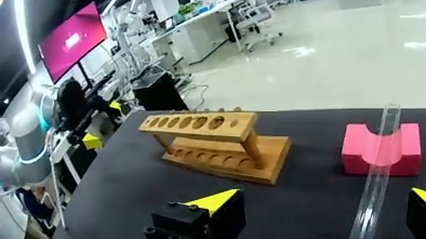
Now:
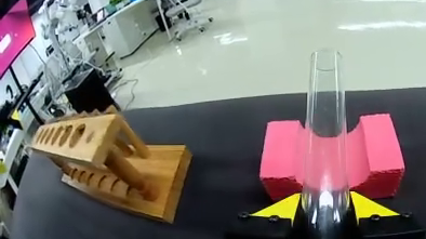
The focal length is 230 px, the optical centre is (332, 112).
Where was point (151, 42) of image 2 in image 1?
[221, 51]
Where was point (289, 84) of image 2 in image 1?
[357, 97]
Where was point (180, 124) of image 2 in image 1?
[280, 124]
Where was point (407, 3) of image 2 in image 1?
out of view
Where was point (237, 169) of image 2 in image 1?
[323, 153]
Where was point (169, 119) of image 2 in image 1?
[270, 120]
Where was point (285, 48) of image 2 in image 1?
[354, 64]
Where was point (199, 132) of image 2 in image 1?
[296, 130]
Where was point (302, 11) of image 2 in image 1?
[369, 28]
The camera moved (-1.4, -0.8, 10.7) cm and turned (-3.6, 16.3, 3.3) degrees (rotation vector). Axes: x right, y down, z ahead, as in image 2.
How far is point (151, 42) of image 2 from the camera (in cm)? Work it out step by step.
In image 1: (221, 51)
Lens distortion: too large to triangulate
Depth ≈ 251.0 cm
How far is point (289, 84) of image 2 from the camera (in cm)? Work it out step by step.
In image 1: (357, 97)
Lens distortion: small
With the camera's turn undone = (357, 97) rotated by (3.6, -16.3, -3.3) degrees = (290, 83)
Shift in x = 290 − 289 = 1 px, too small to triangulate
Depth ≈ 153.9 cm
